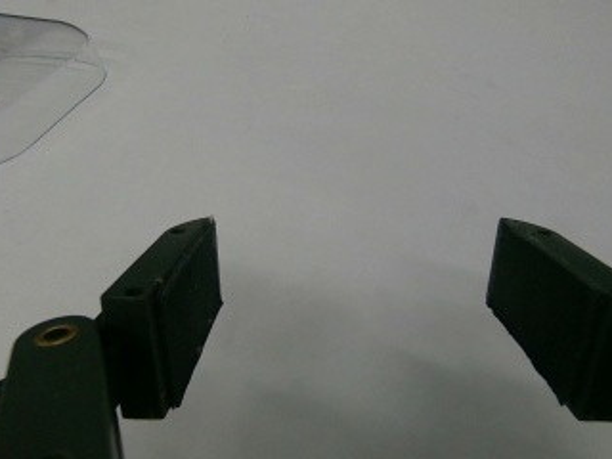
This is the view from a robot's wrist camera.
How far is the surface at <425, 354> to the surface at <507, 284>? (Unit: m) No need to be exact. 0.05
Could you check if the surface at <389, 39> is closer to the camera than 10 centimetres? No
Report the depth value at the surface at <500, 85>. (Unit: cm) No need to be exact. 23
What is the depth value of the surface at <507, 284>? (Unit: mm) 92
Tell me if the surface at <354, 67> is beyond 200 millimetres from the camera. Yes
